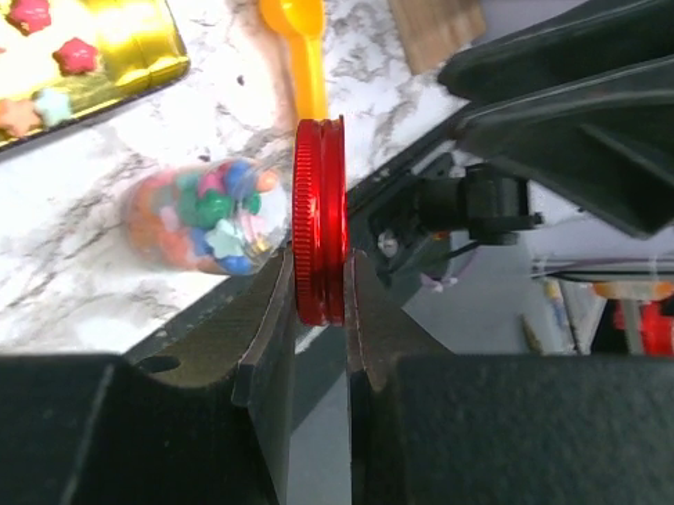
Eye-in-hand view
How far into the scene is the red cap located at (319, 168), counting from the camera?
1. 3.9 centimetres
2. 2.1 centimetres
3. 7.4 centimetres
4. 13.9 centimetres
Answer: 4. 13.9 centimetres
How far into the scene is the jar located at (211, 216), counting from the camera?
1. 122.6 centimetres
2. 49.3 centimetres
3. 77.8 centimetres
4. 31.3 centimetres
Answer: 4. 31.3 centimetres
How long is the red cap located at (319, 168) at its longest point?
1. 3.3 centimetres
2. 5.5 centimetres
3. 9.1 centimetres
Answer: 2. 5.5 centimetres
How wide is the red cap located at (319, 168) from the gripper's point of view?
Answer: 1.3 centimetres
